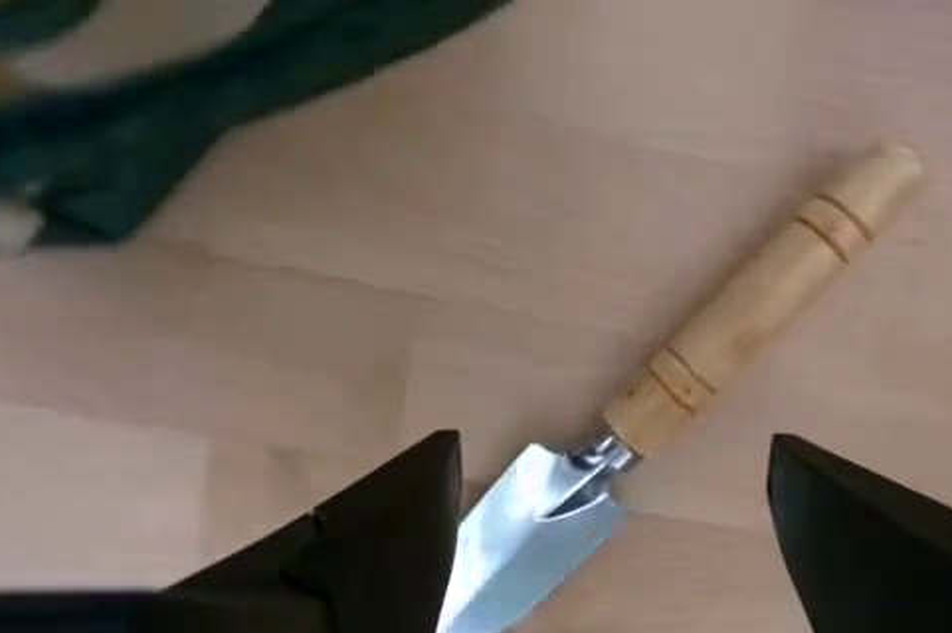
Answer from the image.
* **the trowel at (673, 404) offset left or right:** 18 millimetres to the right.
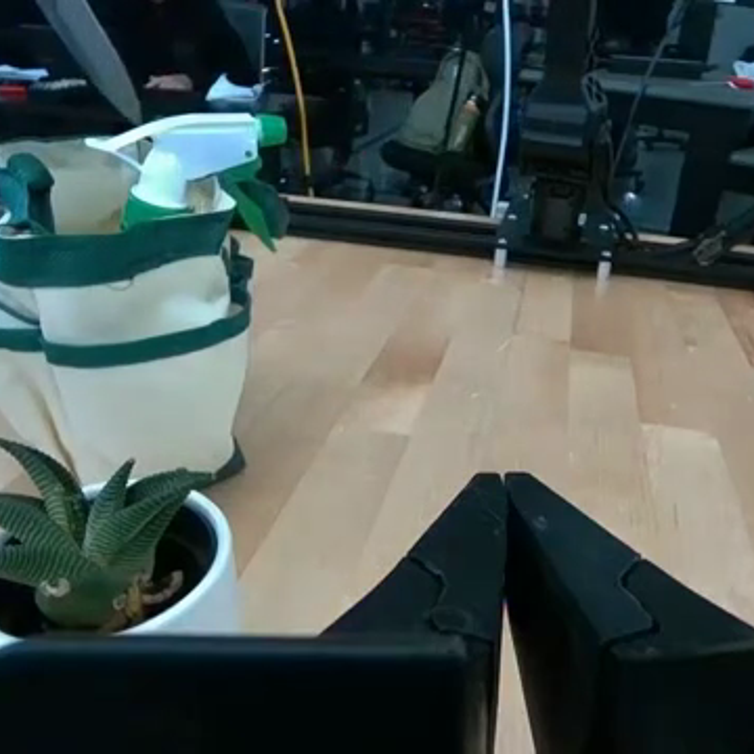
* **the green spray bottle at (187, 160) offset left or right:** 135 millimetres to the left.
